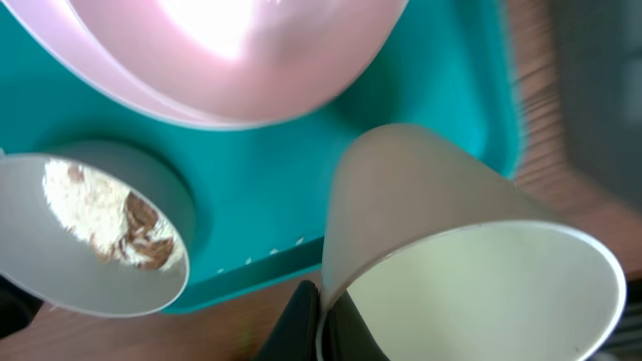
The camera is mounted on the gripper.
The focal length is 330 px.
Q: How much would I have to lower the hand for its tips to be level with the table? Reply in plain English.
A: I'd estimate 11.3 cm.
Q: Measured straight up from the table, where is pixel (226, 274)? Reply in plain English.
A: It's 0.0 cm up.
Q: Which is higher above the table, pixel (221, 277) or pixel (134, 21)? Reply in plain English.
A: It's pixel (134, 21).
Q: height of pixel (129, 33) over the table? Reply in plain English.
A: Its height is 3.4 cm.
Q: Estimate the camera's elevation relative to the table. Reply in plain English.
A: The camera is at 17.6 cm.
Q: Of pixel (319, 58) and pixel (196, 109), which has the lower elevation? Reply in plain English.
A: Pixel (319, 58) is lower.
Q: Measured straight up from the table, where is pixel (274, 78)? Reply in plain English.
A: It's 2.1 cm up.
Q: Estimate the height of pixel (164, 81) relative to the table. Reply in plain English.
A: Its height is 4.3 cm.
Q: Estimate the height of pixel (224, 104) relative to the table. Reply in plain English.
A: It's 4.3 cm up.
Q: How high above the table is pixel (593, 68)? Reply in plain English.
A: It's 2.6 cm up.
